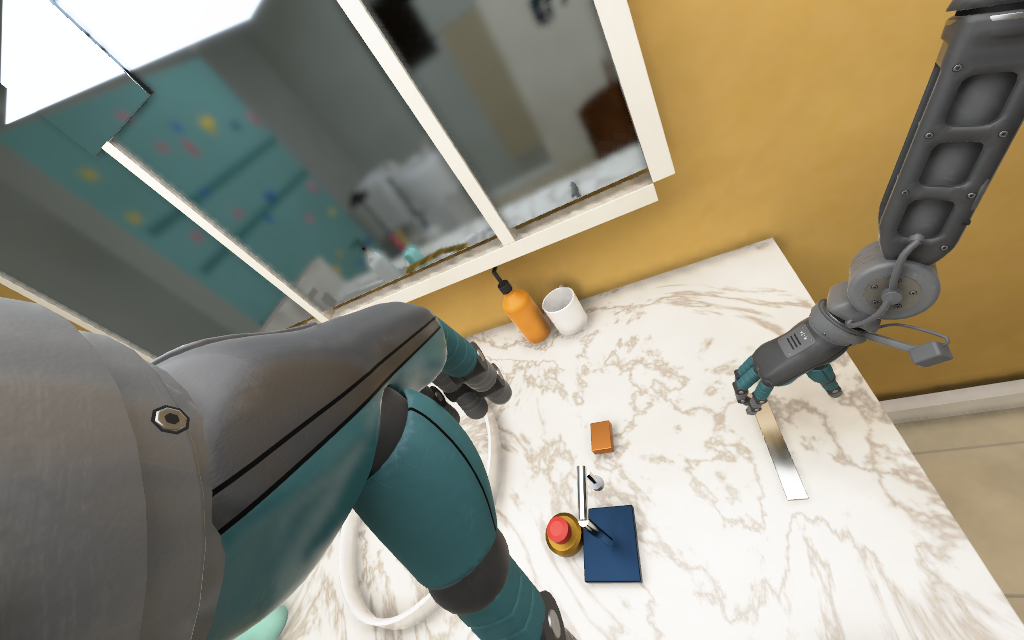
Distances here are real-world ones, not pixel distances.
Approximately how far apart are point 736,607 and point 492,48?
34.26 inches

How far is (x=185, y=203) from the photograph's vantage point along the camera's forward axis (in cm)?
84.8

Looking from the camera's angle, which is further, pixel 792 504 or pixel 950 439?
pixel 950 439

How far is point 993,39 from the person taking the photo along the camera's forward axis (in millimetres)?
290

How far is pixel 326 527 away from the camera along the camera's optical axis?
0.212 feet

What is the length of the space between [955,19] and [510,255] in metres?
0.670

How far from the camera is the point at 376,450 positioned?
0.265ft

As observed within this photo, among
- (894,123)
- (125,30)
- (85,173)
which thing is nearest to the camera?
(125,30)

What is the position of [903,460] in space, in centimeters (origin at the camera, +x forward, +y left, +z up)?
(52.2, -53.2, -19.1)

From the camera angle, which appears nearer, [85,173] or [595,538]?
[595,538]

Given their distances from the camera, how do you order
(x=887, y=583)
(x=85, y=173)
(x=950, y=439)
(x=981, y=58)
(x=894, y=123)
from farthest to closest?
1. (x=950, y=439)
2. (x=85, y=173)
3. (x=894, y=123)
4. (x=887, y=583)
5. (x=981, y=58)

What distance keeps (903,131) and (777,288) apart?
335mm

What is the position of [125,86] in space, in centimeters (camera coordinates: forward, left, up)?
(67.8, 68.2, 41.2)

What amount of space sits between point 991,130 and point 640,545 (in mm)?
624

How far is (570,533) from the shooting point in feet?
2.133

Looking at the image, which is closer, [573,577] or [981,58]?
[981,58]

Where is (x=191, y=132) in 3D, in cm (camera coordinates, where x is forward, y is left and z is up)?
(73.4, 61.3, 35.9)

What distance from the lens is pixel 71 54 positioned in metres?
0.648

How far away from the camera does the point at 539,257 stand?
0.975 metres

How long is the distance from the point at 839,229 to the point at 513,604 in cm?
107.0

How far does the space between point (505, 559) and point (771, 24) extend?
2.752 ft

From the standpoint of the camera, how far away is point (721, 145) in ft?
2.433

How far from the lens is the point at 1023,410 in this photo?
3.678 feet
